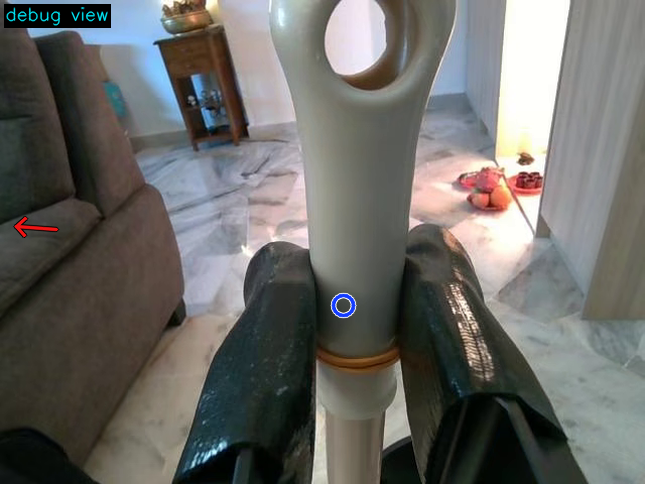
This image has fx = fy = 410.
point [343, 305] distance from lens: 0.082 m
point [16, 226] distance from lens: 0.793 m
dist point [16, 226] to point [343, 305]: 0.929 m
